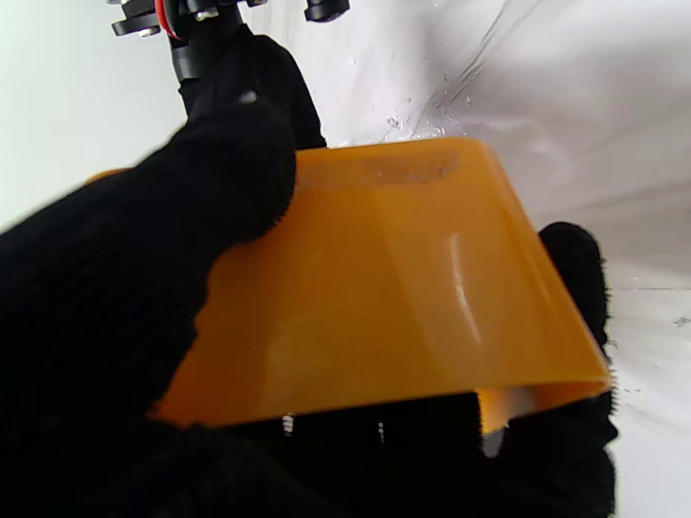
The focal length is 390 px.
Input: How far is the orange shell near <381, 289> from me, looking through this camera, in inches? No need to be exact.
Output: The distance from the camera to the orange shell near <381, 289> is 4 inches.
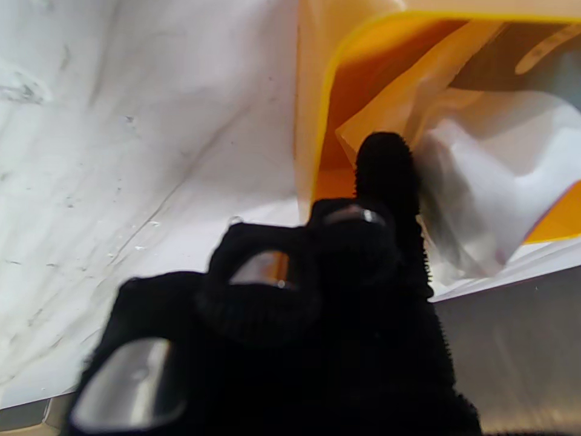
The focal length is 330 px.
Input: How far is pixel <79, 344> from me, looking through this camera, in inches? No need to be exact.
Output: The distance from the camera to pixel <79, 344> is 14 inches.
